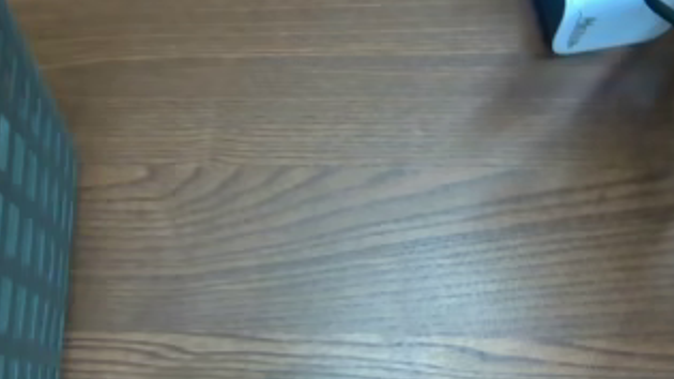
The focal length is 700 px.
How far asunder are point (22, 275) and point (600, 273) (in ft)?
1.24

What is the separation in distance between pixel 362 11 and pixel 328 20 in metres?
0.03

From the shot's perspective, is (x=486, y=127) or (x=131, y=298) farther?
(x=486, y=127)

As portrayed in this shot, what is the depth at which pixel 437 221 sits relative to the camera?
506mm

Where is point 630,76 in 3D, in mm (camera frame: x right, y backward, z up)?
(215, -549, 84)

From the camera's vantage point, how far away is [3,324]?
31.3cm

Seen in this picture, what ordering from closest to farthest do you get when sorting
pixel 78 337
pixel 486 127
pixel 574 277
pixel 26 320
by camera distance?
pixel 26 320
pixel 78 337
pixel 574 277
pixel 486 127

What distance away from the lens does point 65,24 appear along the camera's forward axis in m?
0.54

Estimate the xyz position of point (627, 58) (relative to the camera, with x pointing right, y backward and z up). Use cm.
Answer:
(21.5, -55.4, 9.7)

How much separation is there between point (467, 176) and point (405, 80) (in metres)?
0.09

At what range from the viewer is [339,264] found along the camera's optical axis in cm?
49.3

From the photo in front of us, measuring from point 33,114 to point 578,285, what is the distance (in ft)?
1.22

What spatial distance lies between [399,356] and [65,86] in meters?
0.32

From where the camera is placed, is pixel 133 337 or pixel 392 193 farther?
pixel 392 193

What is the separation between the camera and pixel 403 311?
1.590 ft

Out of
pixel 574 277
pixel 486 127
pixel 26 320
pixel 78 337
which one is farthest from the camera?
pixel 486 127

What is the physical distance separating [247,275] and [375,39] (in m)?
0.21

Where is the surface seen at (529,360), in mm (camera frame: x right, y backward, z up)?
(126, -478, -115)

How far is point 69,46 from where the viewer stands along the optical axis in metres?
0.54

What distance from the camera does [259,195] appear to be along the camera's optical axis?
506 mm

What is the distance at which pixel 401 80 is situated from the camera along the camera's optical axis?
54.0 centimetres

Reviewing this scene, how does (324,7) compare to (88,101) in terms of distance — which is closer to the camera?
(88,101)

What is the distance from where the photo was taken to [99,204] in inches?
19.62
